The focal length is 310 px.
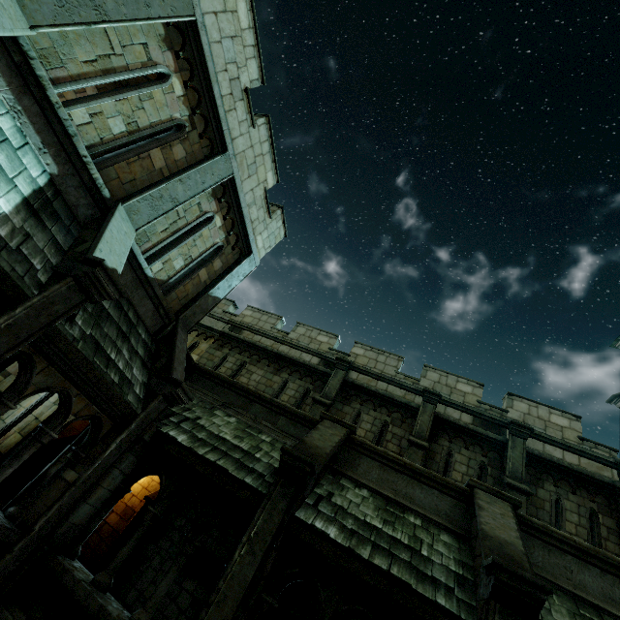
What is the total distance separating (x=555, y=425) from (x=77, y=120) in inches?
595

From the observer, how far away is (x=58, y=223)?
508 cm

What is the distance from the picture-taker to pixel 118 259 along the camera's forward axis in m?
5.57

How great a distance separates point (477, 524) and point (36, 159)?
984 centimetres

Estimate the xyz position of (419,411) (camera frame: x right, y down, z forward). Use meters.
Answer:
(3.94, 3.63, 11.10)

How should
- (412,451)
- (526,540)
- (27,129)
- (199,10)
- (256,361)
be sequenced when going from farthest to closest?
(256,361) → (412,451) → (199,10) → (526,540) → (27,129)

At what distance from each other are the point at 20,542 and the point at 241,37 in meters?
11.2

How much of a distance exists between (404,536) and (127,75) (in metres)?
9.97

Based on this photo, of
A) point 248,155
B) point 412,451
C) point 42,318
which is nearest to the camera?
point 42,318

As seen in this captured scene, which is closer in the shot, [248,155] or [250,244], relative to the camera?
[248,155]

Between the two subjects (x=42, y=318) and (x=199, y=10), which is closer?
(x=42, y=318)

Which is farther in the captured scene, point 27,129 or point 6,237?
point 27,129

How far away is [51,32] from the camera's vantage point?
15.7 feet

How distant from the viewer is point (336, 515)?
225 inches

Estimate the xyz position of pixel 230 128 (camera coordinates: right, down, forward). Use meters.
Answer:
(-2.10, -4.77, 8.15)

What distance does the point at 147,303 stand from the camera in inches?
300

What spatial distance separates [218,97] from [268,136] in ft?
7.53

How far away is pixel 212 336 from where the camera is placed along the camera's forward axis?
49.2 feet

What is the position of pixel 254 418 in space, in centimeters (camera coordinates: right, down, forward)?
(-147, 285, 818)

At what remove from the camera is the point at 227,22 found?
23.6 feet

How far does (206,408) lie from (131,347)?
8.25ft

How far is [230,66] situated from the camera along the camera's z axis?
25.0 feet

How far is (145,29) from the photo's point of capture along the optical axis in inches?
234
